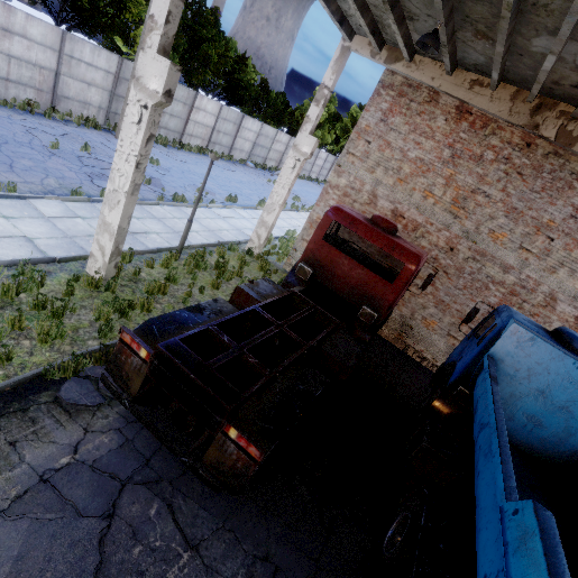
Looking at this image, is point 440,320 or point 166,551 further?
point 440,320

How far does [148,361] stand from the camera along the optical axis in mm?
5126

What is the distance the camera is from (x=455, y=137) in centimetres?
1155

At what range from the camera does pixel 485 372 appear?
21.5 feet

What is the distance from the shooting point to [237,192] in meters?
22.5

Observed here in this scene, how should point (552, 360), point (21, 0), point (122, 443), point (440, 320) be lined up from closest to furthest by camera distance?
1. point (122, 443)
2. point (552, 360)
3. point (440, 320)
4. point (21, 0)

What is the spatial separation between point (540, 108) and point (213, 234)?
36.2ft

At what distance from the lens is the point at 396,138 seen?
12.3 m

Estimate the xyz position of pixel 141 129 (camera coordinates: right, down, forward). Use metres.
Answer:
(-2.83, -3.05, 7.01)

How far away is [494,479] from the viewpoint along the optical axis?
407 cm

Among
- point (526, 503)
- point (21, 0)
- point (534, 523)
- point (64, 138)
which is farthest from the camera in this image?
point (21, 0)

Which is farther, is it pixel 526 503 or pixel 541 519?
pixel 526 503

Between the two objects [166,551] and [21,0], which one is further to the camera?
[21,0]

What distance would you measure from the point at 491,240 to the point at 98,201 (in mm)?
12803

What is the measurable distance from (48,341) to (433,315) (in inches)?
446

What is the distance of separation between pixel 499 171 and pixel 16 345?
12942 mm

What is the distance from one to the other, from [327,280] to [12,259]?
7308 millimetres

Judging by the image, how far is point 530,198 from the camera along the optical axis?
10957 millimetres

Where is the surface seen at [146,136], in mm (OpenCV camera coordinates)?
(-2784, -2960, 7096)

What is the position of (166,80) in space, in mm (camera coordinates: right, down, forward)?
(-2207, -3739, 6607)

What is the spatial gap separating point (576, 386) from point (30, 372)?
31.0 feet

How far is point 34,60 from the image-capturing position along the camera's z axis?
16498mm

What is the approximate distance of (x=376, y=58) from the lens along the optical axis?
11.5 m
